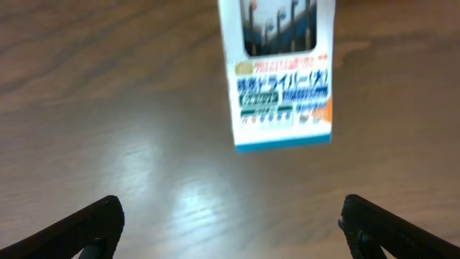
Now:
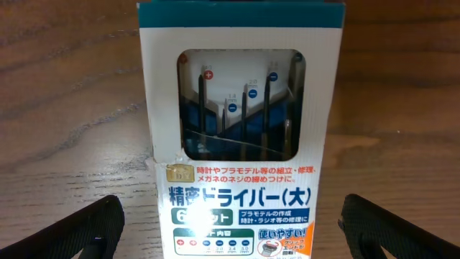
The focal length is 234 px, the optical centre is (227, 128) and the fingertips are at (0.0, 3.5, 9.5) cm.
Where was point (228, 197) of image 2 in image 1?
[274, 82]
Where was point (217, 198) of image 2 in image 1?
[267, 84]
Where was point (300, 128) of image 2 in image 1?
[316, 28]
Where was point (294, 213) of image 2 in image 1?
[317, 90]
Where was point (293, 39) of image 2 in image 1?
out of view
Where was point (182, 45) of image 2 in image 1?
out of view
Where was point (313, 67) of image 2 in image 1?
out of view
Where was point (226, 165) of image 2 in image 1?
[272, 59]
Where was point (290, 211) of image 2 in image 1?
[315, 88]
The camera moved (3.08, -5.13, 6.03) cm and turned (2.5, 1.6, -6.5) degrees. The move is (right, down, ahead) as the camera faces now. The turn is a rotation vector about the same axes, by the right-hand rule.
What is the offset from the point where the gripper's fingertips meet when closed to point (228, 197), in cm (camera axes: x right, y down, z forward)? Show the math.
Match in image 1: (274, 82)
Lens distortion: small
With the camera's turn undone = (274, 82) rotated by (-2.5, -1.6, 6.5) degrees = (271, 98)
Parallax in y = 98 - 197 = -99 px
Pixels from centre = 98 - 128 = -30 px
Depth = (focal length * move down - pixels from centre * move ahead) / parallax = (234 * (-5.13) - (-30) * 6.03) / (-99) = (-1200.42 - (-180.9)) / (-99) = -1019.52 / (-99) = 10.3 cm
Right of the camera = (x - centre x) * depth / focal length = (228 - 227) * 10.3 / 234 = 0.0 cm
Down from the camera = (y - centre y) * depth / focal length = (197 - 128) * 10.3 / 234 = 3.0 cm
From the fingertips = (right, down, depth) - fingertips = (0.0, 3.0, 10.3) - (0.0, 3.5, 9.5) = (0.0, -0.5, 0.8) cm
If I closed now, would that point be between the fingertips? maybe
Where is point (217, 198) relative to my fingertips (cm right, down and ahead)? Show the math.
Match in image 1: (267, 84)
Lens distortion: small
With the camera's turn undone = (267, 84) rotated by (-2.5, -1.6, 6.5) degrees = (264, 99)
Parallax in y = 99 - 198 = -99 px
Pixels from centre = 99 - 128 = -29 px
Depth = (focal length * move down - pixels from centre * move ahead) / parallax = (234 * (-5.13) - (-29) * 6.03) / (-99) = (-1200.42 - (-174.87)) / (-99) = -1025.55 / (-99) = 10.4 cm
Right of the camera = (x - centre x) * depth / focal length = (217 - 227) * 10.4 / 234 = -0.4 cm
Down from the camera = (y - centre y) * depth / focal length = (198 - 128) * 10.4 / 234 = 3.1 cm
From the fingertips = (right, down, depth) - fingertips = (-0.4, 3.1, 10.4) - (0.0, 3.5, 9.5) = (-0.4, -0.4, 0.9) cm
If I closed now, would that point be between the fingertips? maybe
